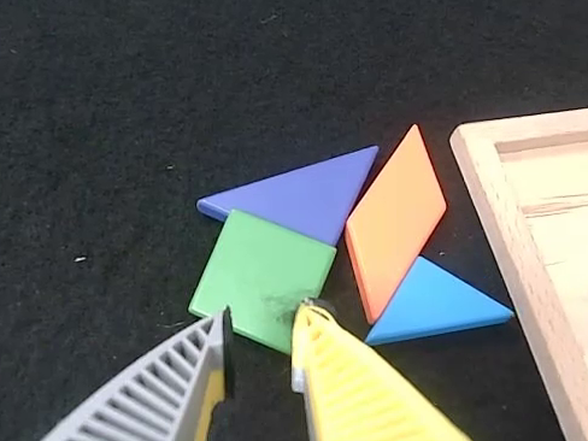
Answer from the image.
Between pixel (456,248) and pixel (283,289), the one that comes first in depth is pixel (283,289).
From pixel (493,77) to pixel (433,19) it is 3.5 cm.
The distance between the camera and pixel (507,386) comes out to 16.5 cm.
Relative to the camera, pixel (493,77) sits at a depth of 21.5 cm.
